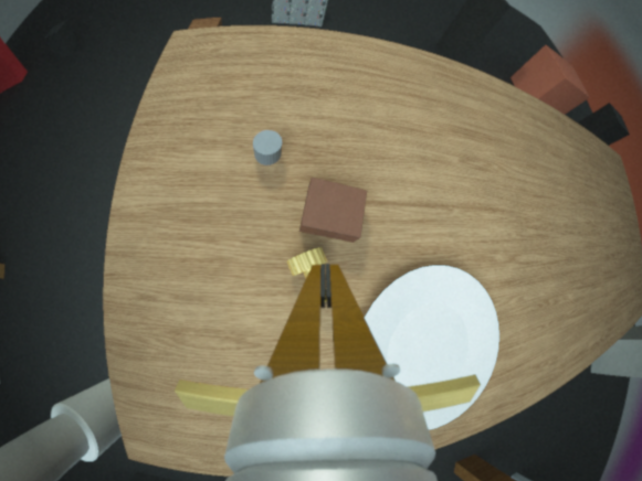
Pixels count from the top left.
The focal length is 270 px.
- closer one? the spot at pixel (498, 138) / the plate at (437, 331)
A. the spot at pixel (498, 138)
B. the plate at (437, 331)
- B
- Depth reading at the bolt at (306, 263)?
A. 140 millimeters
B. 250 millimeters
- B
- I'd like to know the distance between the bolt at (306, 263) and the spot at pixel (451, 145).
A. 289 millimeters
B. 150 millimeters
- A
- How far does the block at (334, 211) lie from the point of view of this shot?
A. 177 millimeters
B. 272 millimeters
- B
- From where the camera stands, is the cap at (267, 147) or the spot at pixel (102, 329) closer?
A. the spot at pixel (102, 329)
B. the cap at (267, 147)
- B
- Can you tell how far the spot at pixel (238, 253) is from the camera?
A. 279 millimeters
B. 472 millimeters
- A
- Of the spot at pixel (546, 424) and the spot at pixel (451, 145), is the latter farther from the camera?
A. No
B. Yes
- A
